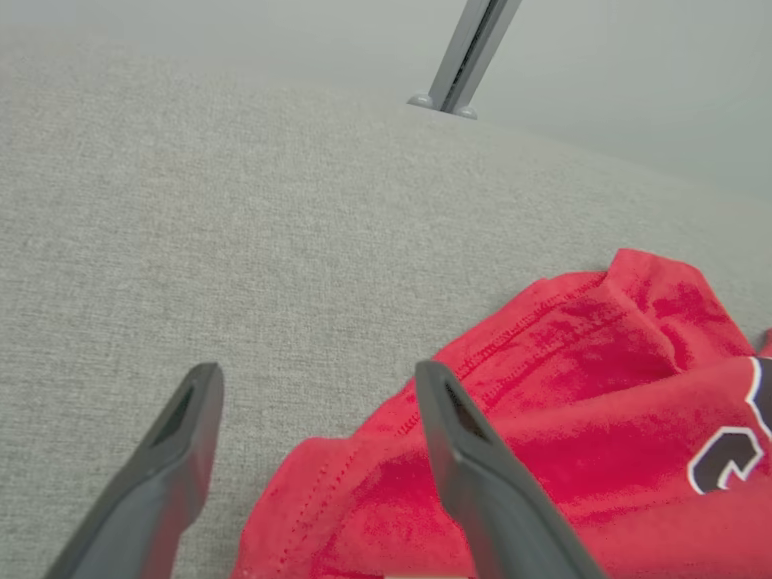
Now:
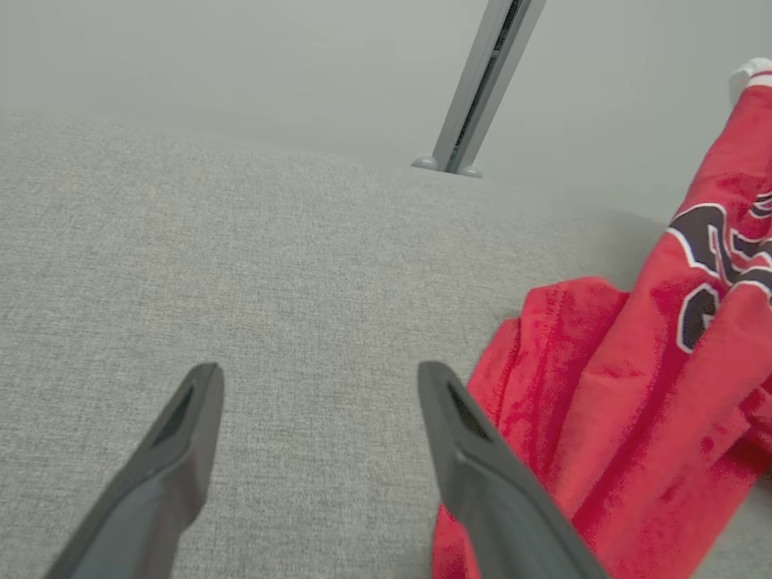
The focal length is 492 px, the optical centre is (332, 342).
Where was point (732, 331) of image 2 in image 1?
moved
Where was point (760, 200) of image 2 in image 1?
moved
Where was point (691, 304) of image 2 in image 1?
moved
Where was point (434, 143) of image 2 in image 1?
[431, 80]
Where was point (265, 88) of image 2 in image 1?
[259, 11]
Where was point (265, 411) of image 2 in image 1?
[284, 342]
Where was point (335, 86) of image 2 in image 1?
[333, 13]
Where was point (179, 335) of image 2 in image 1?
[198, 268]
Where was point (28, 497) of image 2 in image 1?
[68, 416]
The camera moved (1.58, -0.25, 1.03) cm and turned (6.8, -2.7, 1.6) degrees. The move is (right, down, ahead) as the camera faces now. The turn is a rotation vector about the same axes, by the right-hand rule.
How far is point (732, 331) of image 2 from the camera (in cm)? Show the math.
Match in image 1: it moved, so can't triangulate
Estimated depth ≈ 18.9 cm
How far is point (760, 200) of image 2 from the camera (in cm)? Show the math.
Match in image 1: it moved, so can't triangulate
Estimated depth ≈ 26.2 cm
